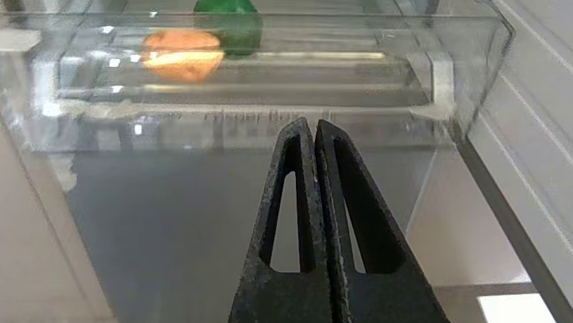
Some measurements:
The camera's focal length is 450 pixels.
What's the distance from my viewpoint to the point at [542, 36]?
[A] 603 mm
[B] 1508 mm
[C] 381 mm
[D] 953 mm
C
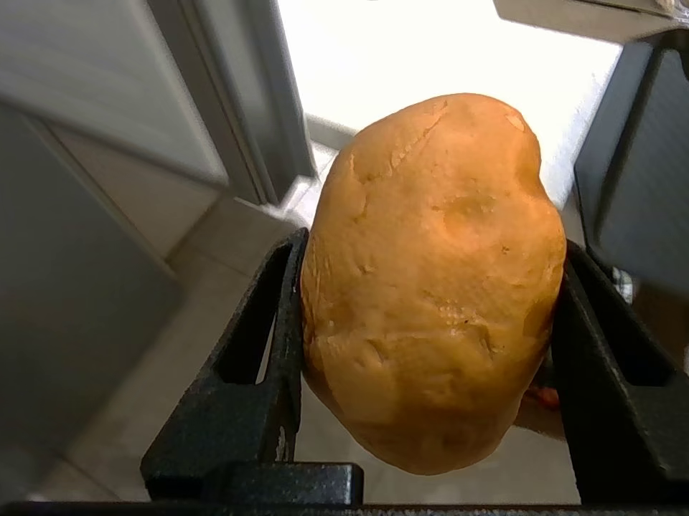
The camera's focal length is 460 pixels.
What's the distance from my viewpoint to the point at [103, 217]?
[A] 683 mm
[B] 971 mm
B
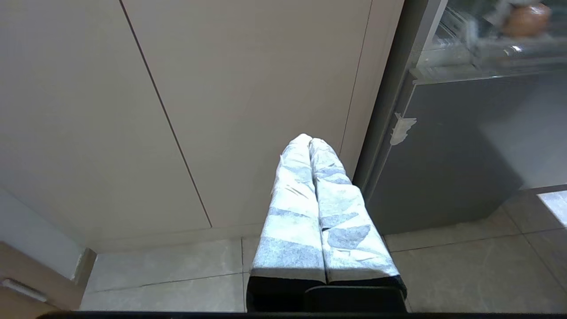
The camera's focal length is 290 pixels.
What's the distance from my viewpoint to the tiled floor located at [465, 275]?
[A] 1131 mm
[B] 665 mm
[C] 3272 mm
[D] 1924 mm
A
